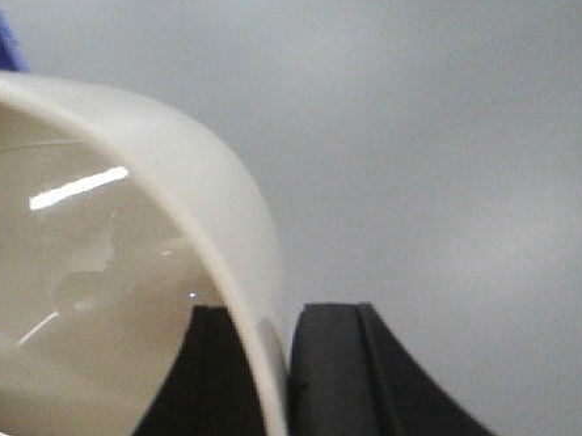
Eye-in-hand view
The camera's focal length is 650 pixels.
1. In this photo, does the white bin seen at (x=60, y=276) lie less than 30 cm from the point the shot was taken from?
Yes
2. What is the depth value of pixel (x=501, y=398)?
Approximately 113.3 cm
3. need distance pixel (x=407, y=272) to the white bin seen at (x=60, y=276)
Approximately 120.0 cm
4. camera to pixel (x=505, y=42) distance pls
Approximately 182.0 cm
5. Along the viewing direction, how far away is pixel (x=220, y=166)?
Approximately 15.3 cm
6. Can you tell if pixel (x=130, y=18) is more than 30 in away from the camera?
Yes
